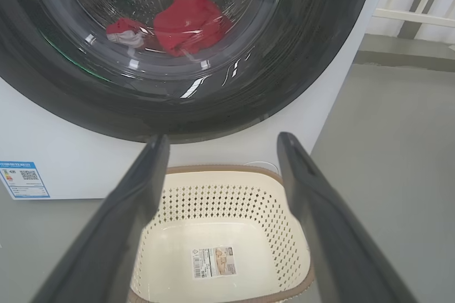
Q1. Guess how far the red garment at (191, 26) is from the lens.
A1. 44.9 centimeters

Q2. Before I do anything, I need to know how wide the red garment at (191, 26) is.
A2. 11.2 centimeters

